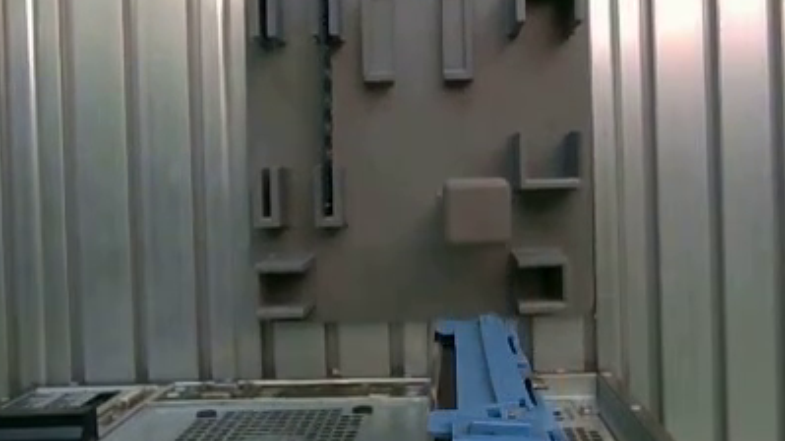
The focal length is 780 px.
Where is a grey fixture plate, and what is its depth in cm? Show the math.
Location: (418, 109)
Opposite edges: (251, 145), (591, 136)
Apparent size = sqrt((591 - 251)**2 + (145 - 136)**2) = 340 px
True size ~ 20.1 cm
Depth = focal length * true size / apparent size = 780 * 20.1 / 340 = 46.1 cm
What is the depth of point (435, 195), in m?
0.468
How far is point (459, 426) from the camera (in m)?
0.151
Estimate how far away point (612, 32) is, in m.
0.475
